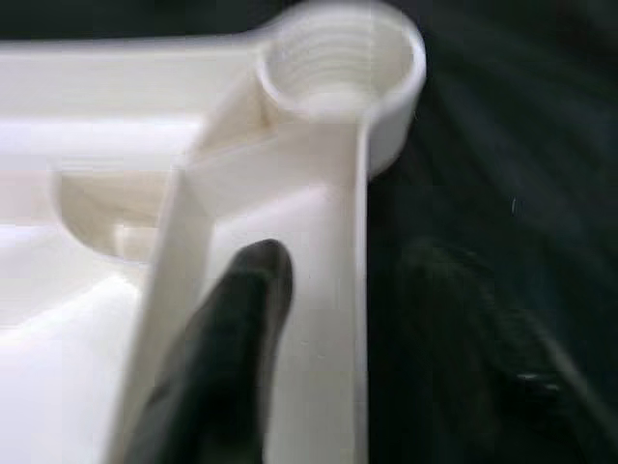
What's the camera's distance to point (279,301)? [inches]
Close to 3.1 in.
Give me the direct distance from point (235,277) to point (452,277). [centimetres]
About 4.0 cm apart.
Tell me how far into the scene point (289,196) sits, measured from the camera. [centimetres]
Roughly 16.3 cm.
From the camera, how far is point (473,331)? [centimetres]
Point (473,331) sits about 6.5 cm away.
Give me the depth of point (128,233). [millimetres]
160 mm or so.
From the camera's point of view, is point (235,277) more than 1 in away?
yes
